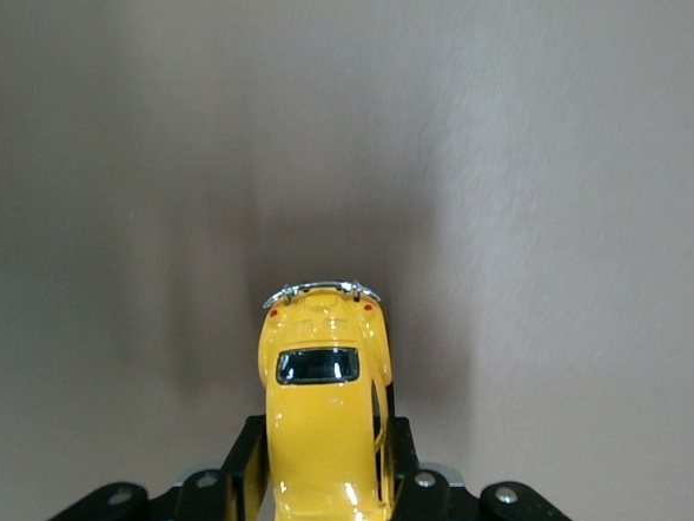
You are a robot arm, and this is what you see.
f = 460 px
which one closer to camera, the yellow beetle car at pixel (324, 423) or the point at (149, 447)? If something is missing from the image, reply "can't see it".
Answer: the yellow beetle car at pixel (324, 423)
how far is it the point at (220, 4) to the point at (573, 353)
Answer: 18.2 centimetres
